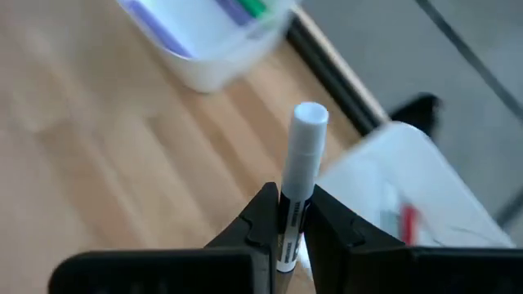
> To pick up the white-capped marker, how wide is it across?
1.0 cm.
